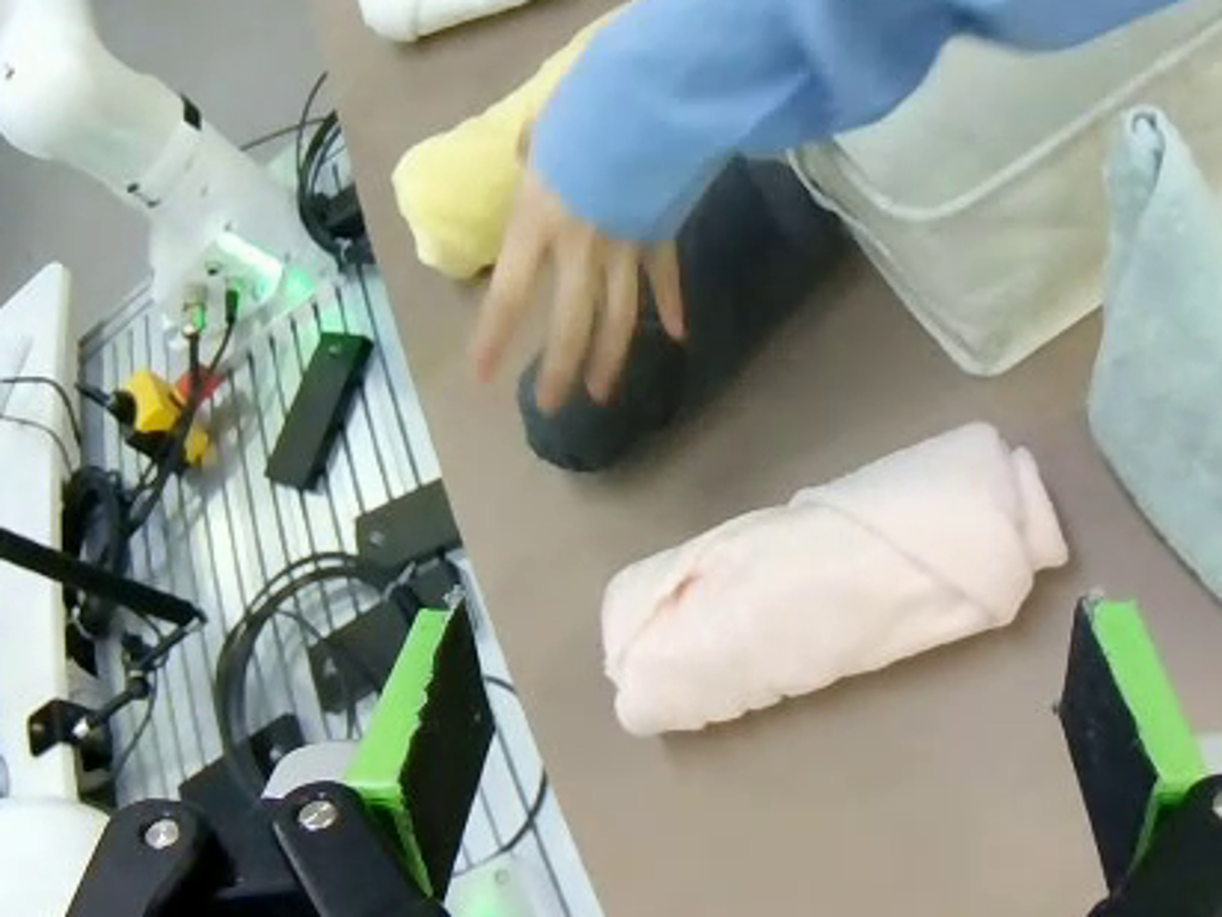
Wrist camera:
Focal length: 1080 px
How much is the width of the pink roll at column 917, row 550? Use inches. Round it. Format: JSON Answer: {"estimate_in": 3}
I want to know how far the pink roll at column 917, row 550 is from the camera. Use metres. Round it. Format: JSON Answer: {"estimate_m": 0.44}
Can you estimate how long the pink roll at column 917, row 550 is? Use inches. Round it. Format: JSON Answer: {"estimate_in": 8}
